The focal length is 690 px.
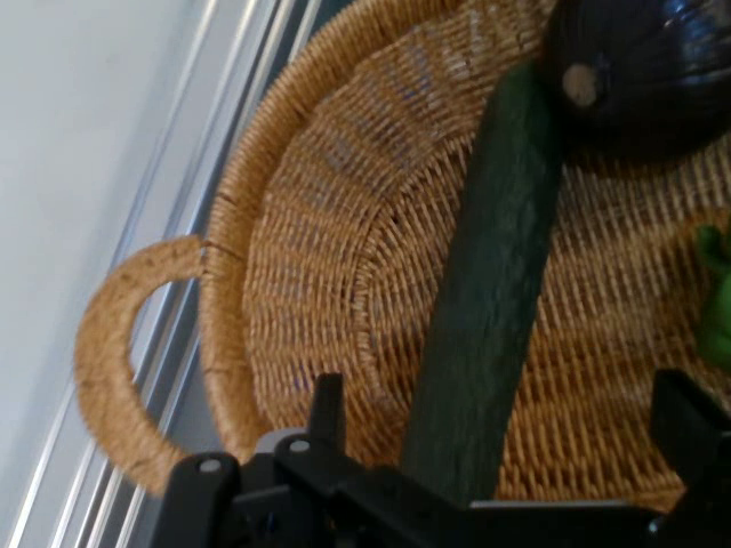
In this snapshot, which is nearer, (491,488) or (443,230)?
(491,488)

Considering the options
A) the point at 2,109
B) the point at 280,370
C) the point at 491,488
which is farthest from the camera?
the point at 2,109

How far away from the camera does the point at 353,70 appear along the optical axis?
12.22 inches

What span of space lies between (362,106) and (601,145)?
108 millimetres

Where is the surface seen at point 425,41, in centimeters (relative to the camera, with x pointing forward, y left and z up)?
(30.9, -2.6, 10.3)

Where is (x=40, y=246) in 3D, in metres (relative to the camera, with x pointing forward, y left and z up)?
(0.410, 0.192, 0.016)

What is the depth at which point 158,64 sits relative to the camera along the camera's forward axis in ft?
1.471

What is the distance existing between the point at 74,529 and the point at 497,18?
353 millimetres

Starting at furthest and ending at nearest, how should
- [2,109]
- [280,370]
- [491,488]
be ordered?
[2,109] → [280,370] → [491,488]

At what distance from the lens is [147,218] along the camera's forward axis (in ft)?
1.439

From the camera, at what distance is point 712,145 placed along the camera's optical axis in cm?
29.2

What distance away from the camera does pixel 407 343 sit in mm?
321

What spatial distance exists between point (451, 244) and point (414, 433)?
8.0 cm

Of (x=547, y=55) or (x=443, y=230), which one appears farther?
(x=443, y=230)

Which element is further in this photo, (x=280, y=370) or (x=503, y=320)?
(x=280, y=370)

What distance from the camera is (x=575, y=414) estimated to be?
29.1cm

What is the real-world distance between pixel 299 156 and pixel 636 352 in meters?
0.169

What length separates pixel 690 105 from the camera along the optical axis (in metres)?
0.246

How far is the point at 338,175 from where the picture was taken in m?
0.328

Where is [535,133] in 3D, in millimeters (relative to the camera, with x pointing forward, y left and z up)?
(288, -70, 58)

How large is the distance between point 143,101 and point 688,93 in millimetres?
328

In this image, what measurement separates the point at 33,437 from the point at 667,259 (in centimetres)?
36.2

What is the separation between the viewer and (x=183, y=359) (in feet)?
1.380
